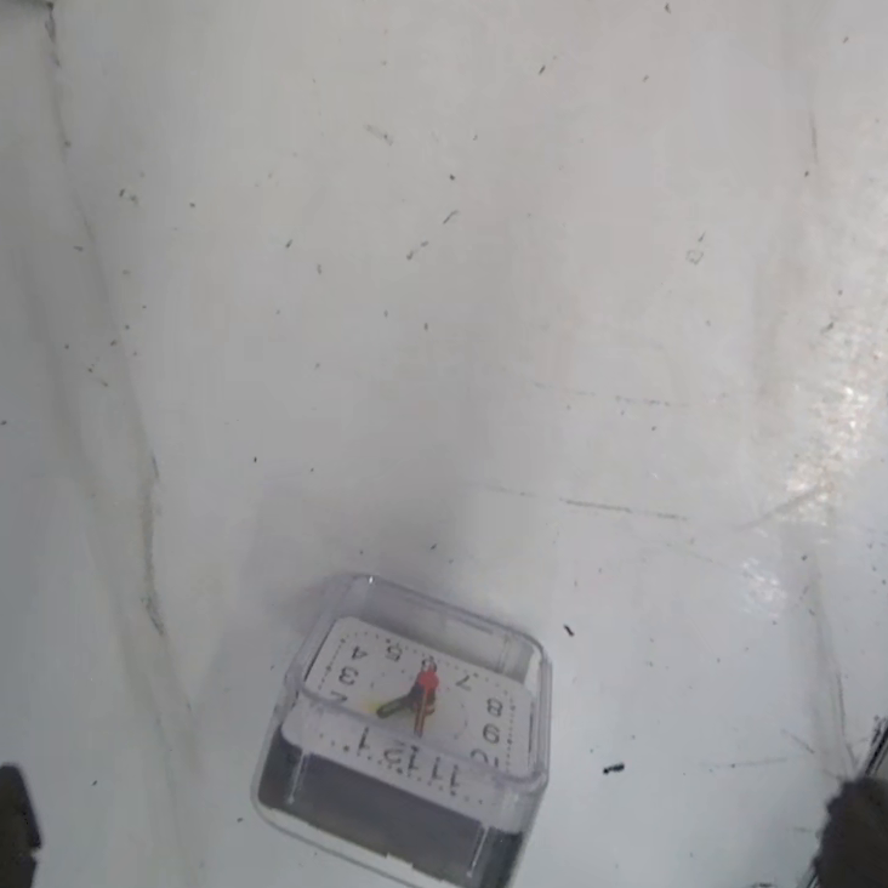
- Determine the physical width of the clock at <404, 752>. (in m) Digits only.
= 0.059
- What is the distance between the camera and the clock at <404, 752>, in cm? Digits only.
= 17.5
